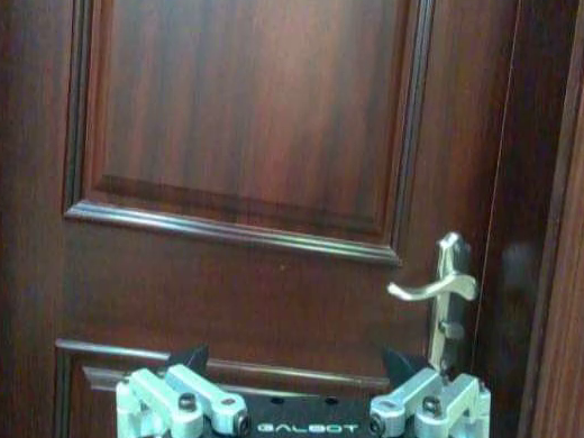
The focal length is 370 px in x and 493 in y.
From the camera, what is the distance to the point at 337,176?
475mm

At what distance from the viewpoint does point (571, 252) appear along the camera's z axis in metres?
0.40

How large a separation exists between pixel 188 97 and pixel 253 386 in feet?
0.96

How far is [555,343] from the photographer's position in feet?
1.30

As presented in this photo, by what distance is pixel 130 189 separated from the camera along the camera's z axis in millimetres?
449

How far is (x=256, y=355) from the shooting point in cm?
47.3

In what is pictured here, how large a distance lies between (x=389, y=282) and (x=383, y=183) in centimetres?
9.8

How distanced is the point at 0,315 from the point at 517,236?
638mm

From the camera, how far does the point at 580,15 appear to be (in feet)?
1.32

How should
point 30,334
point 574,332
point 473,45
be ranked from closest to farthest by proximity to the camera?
point 574,332
point 30,334
point 473,45

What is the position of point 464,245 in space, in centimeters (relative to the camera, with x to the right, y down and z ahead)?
(22.8, 2.6, 49.0)

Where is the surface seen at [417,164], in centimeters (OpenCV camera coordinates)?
(16.4, -5.3, 48.5)

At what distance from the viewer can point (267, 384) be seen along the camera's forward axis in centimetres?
47.8

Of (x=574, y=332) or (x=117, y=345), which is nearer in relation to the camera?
(x=574, y=332)

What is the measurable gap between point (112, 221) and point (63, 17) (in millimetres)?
191

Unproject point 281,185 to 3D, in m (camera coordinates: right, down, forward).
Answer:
(-0.013, -0.032, 0.468)

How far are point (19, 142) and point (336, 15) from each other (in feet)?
1.33

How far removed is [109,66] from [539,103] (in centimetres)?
51.1

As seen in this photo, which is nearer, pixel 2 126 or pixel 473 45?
pixel 2 126

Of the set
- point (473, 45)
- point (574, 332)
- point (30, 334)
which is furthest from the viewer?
point (473, 45)

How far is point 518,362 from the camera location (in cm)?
42.7

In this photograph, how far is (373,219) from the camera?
18.99 inches
